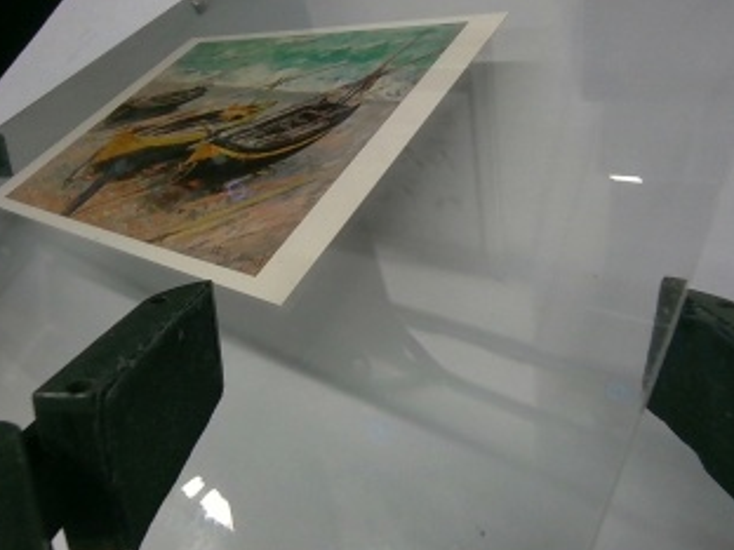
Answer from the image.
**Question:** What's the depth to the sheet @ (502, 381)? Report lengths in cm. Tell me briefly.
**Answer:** Roughly 13.4cm from the viewpoint.

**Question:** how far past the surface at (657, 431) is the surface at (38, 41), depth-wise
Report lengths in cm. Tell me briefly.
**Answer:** Approximately 38.1cm.

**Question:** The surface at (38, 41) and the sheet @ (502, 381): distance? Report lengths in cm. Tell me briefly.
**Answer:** Straight line: 55.9cm.

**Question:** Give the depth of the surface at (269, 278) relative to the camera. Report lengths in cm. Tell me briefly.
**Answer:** The depth is 12.2cm.

